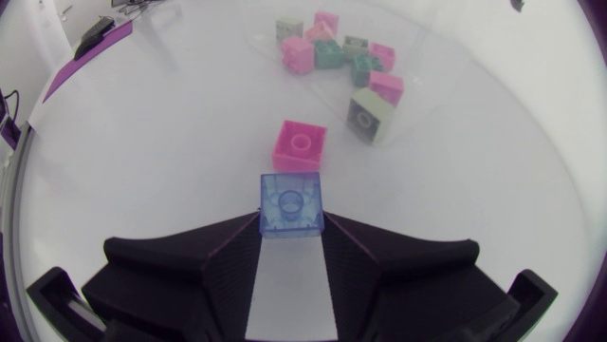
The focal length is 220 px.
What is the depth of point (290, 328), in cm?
9.7
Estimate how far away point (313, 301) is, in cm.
10.7
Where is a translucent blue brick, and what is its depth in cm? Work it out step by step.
Location: (291, 199)
Edge pixels: (290, 173), (292, 236)
Size in pixels = √((292 - 290)² + (236 - 173)²) = 63 px
Real size ≈ 3.1 cm
Depth = focal length × real size / size in pixels = 220 × 3.1 / 63 = 10.8 cm
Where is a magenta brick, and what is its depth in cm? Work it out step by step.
Location: (300, 142)
Edge pixels: (275, 144), (321, 152)
Size in pixels = √((321 - 275)² + (152 - 144)²) = 47 px
Real size ≈ 3.1 cm
Depth = focal length × real size / size in pixels = 220 × 3.1 / 47 = 14.5 cm
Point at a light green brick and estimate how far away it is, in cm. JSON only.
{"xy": [372, 110], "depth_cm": 14.5}
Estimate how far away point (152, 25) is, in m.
0.373
